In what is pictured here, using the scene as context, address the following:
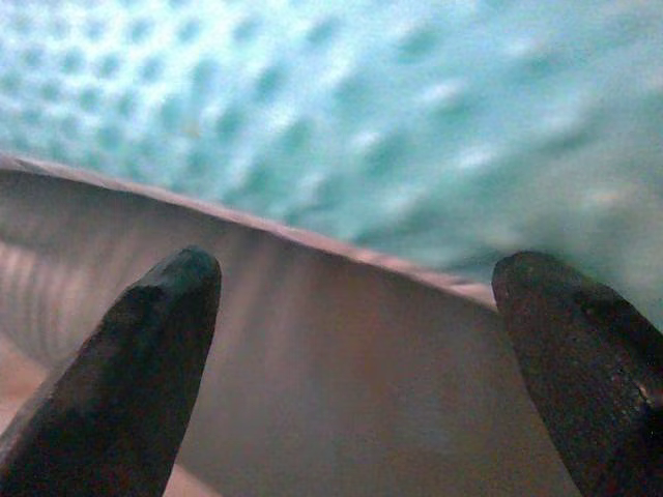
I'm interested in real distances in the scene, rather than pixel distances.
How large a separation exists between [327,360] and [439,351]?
3.7 centimetres

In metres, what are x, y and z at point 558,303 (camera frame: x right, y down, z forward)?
(0.040, 0.011, 0.074)

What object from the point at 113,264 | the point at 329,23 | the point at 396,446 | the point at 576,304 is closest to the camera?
the point at 576,304

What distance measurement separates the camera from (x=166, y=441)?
6.9 centimetres

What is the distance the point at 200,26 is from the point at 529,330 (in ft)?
0.368

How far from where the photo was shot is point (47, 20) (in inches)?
5.76

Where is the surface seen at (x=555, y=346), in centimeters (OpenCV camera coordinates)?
(4.1, 1.9, 7.5)

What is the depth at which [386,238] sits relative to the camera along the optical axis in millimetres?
109

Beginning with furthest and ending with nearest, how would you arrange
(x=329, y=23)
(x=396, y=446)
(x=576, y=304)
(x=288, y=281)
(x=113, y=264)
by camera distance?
(x=113, y=264) → (x=288, y=281) → (x=396, y=446) → (x=329, y=23) → (x=576, y=304)

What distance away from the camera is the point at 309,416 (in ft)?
0.451

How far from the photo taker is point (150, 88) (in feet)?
0.408

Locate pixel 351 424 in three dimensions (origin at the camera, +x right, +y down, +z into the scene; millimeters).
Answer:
(6, 57, 131)

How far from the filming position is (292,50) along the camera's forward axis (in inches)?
3.93

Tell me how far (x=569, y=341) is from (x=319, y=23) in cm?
8.4

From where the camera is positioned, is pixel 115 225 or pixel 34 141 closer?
pixel 34 141

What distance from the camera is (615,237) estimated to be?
84mm

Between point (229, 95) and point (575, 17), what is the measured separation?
8.0 cm

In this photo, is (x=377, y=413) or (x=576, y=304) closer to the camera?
(x=576, y=304)

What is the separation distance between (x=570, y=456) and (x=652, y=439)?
0.065 feet

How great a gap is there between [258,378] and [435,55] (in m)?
0.116

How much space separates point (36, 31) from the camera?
0.489 feet

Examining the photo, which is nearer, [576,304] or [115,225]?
[576,304]

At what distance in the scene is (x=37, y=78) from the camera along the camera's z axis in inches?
5.95
